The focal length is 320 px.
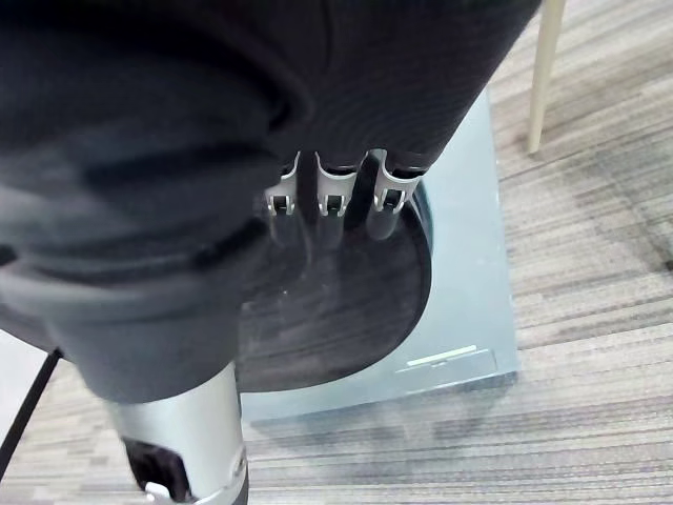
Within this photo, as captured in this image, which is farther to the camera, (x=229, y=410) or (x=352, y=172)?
(x=352, y=172)

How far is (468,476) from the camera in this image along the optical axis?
17.68 inches

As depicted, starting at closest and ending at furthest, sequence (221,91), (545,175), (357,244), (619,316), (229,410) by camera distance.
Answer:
1. (221,91)
2. (229,410)
3. (357,244)
4. (619,316)
5. (545,175)

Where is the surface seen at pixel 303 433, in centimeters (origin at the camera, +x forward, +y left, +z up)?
(61.7, 4.9, -32.7)

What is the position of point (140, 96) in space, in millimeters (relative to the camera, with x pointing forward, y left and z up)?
(39, 23, 21)

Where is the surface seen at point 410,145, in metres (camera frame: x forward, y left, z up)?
(0.074, -0.019, 0.028)

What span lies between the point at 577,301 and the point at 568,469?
235 millimetres

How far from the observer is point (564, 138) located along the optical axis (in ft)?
2.079

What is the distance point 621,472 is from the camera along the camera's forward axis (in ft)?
1.221

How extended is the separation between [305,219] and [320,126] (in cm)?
9.3

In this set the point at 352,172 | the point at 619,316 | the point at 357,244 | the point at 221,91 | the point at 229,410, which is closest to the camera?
the point at 221,91

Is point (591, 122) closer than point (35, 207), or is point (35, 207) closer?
point (35, 207)

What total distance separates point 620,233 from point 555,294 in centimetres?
14.1

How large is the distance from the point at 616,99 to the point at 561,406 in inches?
23.75

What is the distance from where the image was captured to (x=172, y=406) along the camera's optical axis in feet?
0.219

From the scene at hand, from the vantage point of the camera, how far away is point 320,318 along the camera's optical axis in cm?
28.8

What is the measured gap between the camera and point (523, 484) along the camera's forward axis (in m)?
0.414

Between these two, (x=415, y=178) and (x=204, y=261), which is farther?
(x=415, y=178)

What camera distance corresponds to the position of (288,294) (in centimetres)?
25.9

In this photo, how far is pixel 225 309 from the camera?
0.207ft

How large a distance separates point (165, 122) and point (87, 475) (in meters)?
1.231

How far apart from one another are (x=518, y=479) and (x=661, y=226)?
429mm

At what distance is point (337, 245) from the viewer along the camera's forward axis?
19.9cm
